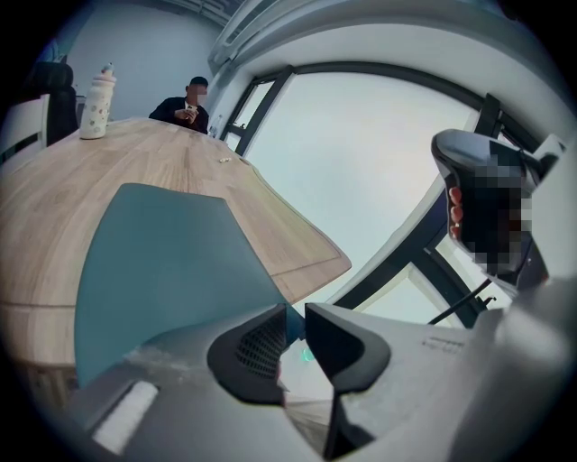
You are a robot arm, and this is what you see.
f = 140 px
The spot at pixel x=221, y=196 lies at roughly 233 mm from the camera.
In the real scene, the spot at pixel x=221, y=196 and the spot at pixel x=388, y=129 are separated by 814 mm, point to point.
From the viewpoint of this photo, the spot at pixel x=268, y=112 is 1083 mm away.
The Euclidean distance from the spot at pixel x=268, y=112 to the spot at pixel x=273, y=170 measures 709 mm.
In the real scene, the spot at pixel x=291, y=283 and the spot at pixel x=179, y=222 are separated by 147 mm, point to point.
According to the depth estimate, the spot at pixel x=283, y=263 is 185 mm from the camera.
